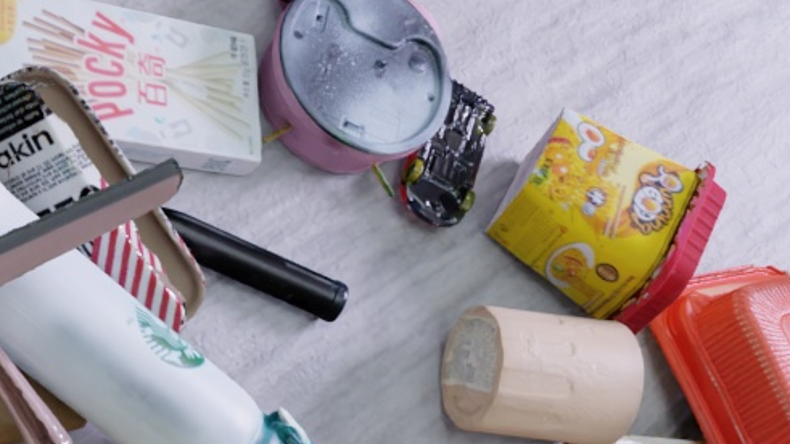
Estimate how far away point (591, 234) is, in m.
0.930
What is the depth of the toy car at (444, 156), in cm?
97.0
